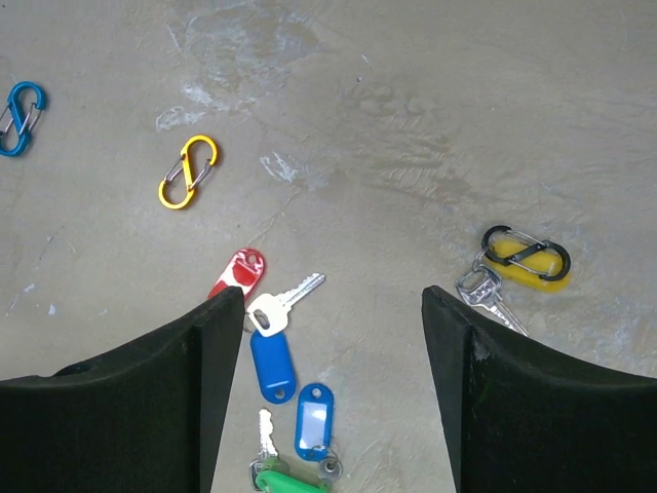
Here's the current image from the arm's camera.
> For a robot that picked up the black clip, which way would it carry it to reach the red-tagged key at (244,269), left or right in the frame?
Left.
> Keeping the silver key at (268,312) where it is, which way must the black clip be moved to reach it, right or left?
Left.
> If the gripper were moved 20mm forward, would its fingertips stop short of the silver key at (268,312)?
Yes.
